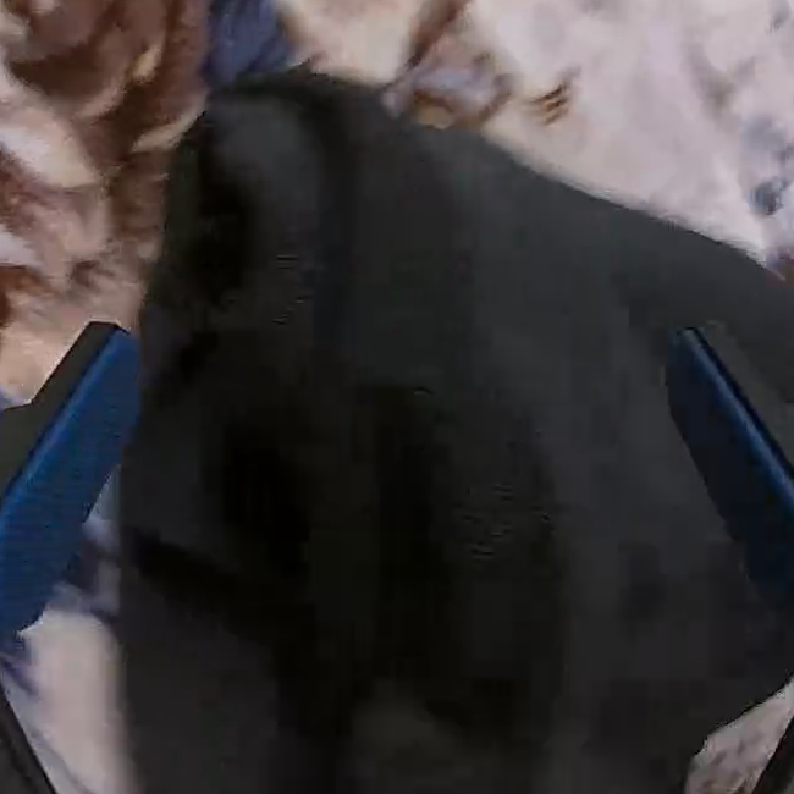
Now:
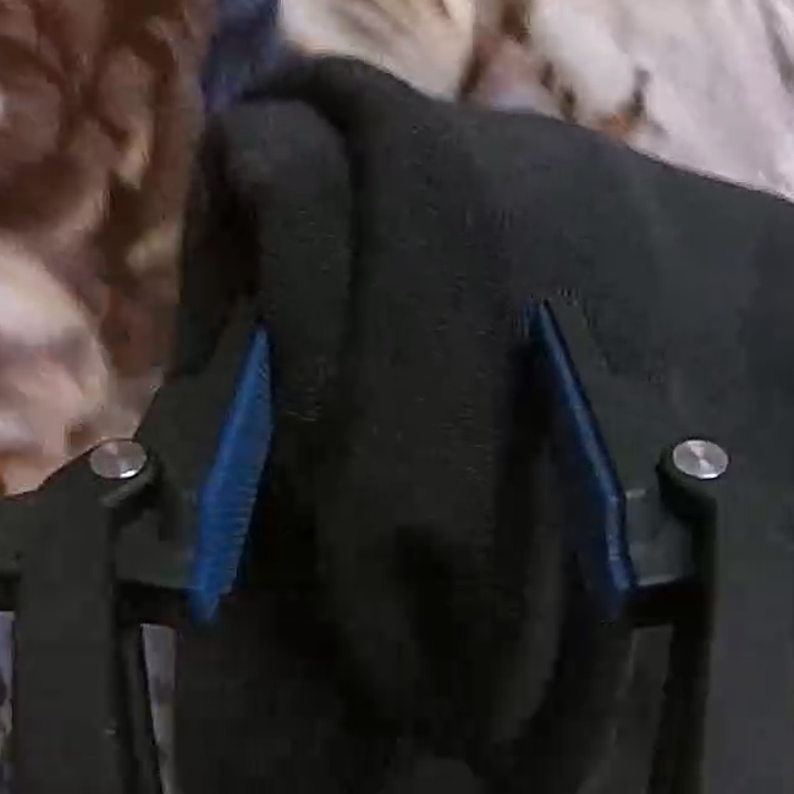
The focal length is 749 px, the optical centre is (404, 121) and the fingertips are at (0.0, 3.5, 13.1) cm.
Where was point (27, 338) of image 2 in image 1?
[51, 180]
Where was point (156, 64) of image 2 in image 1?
[170, 1]
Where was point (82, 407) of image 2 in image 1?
[84, 249]
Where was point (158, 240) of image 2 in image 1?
[159, 134]
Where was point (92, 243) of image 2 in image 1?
[109, 119]
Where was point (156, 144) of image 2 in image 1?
[165, 60]
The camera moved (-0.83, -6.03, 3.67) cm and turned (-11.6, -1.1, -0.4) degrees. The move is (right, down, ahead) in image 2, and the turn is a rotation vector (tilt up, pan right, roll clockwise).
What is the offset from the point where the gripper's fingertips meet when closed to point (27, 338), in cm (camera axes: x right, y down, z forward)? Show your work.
In image 1: (51, 180)
Lens distortion: large, but it mostly cancels out here
Corrected for the turn = (51, 180) rotated by (11.6, 1.1, 0.4) degrees = (67, 25)
Shift in y = 25 - 338 = -313 px
Pixels from centre = 25 - 121 = -96 px
Depth = (focal length * move down - pixels from centre * move ahead) / shift = (749 * (-6.03) - (-96) * 3.67) / (-313) = (-4516.47 - (-352.32)) / (-313) = -4164.15 / (-313) = 13.3 cm
Right of the camera ≈ -7.6 cm
Down from the camera ≈ 4.4 cm
From the fingertips = (right, down, depth) - fingertips = (-7.6, 4.4, 13.3) - (0.0, 3.5, 13.1) = (-7.6, 0.9, 0.2) cm
Would closing now pinch that exact spot? no
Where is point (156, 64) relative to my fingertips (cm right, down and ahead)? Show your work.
In image 1: (170, 1)
Lens distortion: small
Corrected for the turn = (170, 1) rotated by (11.6, 1.1, 0.4) degrees = (175, -163)
Shift in y = -163 - 64 = -227 px
Pixels from centre = -163 - 121 = -284 px
Depth = (focal length * move down - pixels from centre * move ahead) / shift = (749 * (-6.03) - (-284) * 3.67) / (-227) = (-4516.47 - (-1042.28)) / (-227) = -3474.19 / (-227) = 15.3 cm
Right of the camera ≈ -5.3 cm
Down from the camera ≈ -1.2 cm
From the fingertips = (right, down, depth) - fingertips = (-5.3, -1.2, 15.3) - (0.0, 3.5, 13.1) = (-5.3, -4.7, 2.2) cm
Would closing now pinch that exact spot? no
